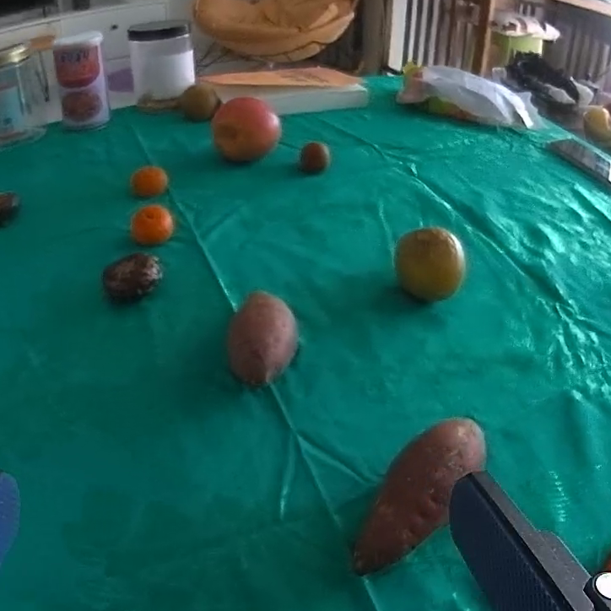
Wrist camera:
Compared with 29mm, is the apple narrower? no
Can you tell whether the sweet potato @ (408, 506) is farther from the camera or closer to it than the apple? closer
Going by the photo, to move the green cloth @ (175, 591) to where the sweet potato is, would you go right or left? right
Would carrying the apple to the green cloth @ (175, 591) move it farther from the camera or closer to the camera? closer
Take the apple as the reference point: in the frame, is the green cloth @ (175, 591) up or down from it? down
